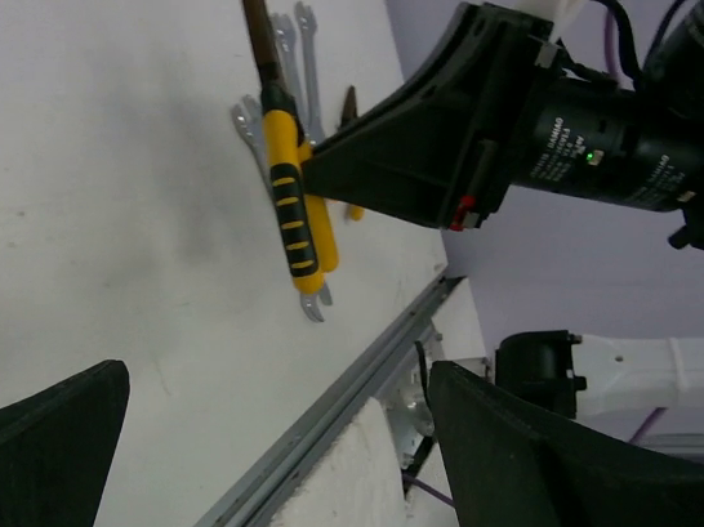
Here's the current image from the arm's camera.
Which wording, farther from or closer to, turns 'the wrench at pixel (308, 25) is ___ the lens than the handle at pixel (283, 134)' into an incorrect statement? closer to
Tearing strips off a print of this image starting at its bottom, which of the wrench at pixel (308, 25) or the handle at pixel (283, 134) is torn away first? the handle
